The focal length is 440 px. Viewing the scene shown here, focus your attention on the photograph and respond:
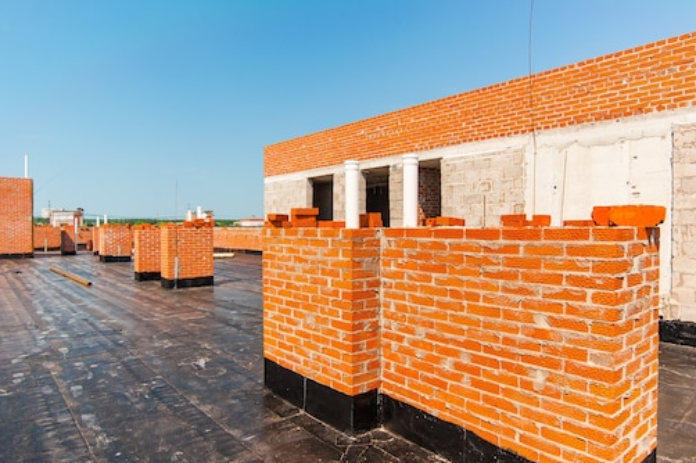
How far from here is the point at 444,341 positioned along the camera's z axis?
2.91 meters

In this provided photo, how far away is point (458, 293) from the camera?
111 inches

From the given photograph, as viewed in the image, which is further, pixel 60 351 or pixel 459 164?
pixel 459 164

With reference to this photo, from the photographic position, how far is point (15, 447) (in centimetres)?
311

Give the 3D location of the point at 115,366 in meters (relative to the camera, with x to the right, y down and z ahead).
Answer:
(-2.58, 1.51, 4.94)

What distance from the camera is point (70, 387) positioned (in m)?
4.31

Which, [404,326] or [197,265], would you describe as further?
[197,265]

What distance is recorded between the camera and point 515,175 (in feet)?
26.8

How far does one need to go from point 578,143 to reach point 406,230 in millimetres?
5372

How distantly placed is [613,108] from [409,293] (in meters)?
5.58

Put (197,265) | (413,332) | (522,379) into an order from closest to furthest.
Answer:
(522,379) < (413,332) < (197,265)

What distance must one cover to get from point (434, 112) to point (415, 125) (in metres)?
0.64

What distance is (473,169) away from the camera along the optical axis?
8.92 m

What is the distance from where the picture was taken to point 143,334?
6.42m

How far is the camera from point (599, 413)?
6.90 feet

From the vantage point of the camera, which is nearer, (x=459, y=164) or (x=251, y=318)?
(x=251, y=318)

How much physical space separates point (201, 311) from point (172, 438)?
5.17 m

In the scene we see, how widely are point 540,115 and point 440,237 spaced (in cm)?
588

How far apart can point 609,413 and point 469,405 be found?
87 centimetres

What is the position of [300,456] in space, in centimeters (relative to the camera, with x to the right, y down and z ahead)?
(-32, 152, 296)

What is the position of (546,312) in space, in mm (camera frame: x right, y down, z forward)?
(1074, 437, 2316)

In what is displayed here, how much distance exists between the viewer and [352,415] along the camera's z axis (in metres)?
3.26

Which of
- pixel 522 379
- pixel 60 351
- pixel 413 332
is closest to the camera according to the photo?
pixel 522 379
